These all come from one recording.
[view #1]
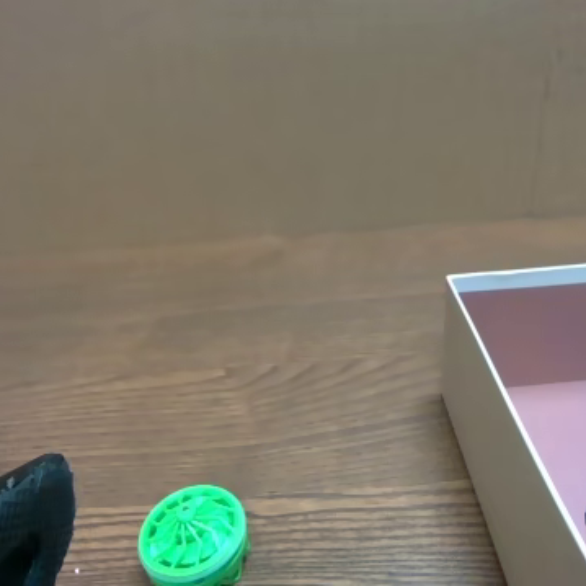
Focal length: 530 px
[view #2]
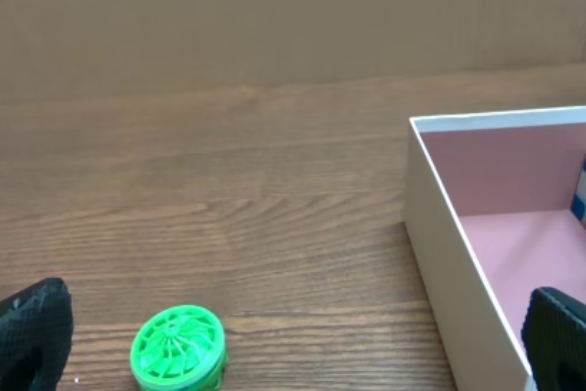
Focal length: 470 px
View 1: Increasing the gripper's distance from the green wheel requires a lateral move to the right.
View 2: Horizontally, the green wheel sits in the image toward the left.
